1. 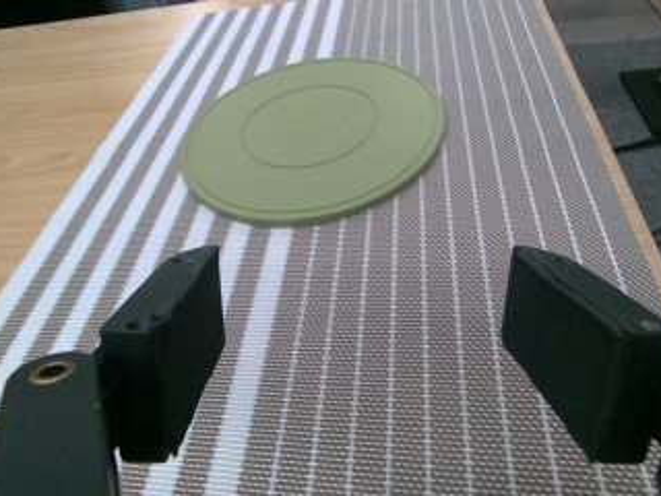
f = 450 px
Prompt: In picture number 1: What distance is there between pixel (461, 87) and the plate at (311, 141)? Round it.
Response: 10 cm

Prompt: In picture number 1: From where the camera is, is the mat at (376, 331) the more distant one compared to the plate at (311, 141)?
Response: no

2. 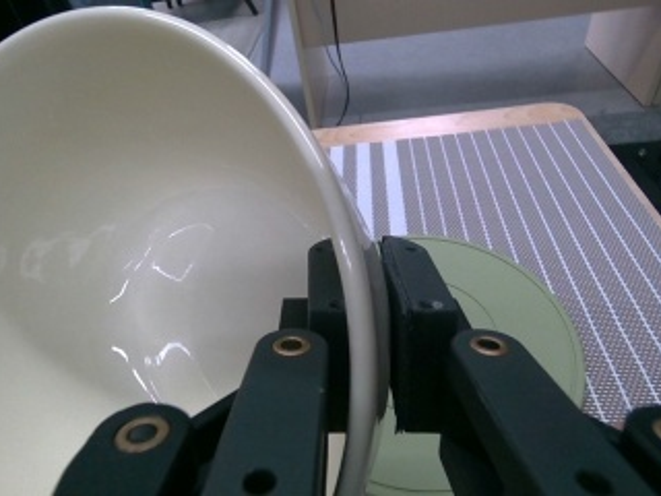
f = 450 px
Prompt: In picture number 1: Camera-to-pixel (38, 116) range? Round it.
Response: 35 cm

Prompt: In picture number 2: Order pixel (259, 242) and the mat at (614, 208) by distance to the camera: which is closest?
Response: pixel (259, 242)

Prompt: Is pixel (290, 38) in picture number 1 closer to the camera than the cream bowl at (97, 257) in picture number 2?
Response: no

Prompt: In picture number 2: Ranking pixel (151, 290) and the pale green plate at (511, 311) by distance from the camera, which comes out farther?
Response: the pale green plate at (511, 311)

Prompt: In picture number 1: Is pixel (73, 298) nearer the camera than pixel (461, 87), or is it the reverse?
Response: pixel (73, 298)

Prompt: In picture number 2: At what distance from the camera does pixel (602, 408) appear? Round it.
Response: 20 cm

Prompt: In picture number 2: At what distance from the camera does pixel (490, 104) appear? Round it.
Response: 171 cm

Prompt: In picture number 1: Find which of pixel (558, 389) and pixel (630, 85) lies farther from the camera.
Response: pixel (630, 85)

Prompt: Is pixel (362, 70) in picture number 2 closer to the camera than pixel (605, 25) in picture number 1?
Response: no

